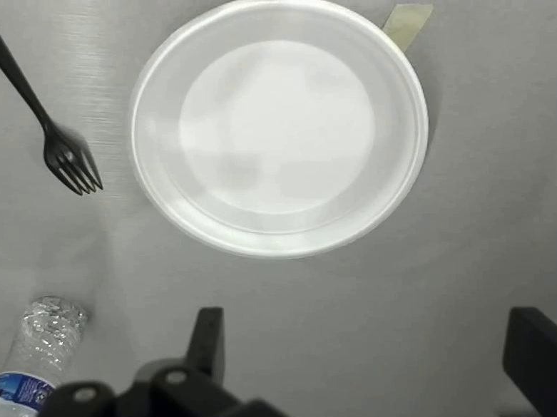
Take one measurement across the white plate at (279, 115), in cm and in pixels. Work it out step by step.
True span ~ 21.6 cm
Opposite edges: (131, 129), (427, 129)
Span in pixels = 427 - 131 = 296 px
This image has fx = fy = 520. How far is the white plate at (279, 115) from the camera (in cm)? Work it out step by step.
Distance = focal length * true span / span in pixels = 520 * 21.6 / 296 = 37.9 cm
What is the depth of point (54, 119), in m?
0.410
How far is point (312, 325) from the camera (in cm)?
57.3
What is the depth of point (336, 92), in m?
0.383
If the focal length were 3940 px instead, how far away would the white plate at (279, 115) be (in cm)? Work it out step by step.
Distance = focal length * true span / span in pixels = 3940 * 21.6 / 296 = 287.5 cm
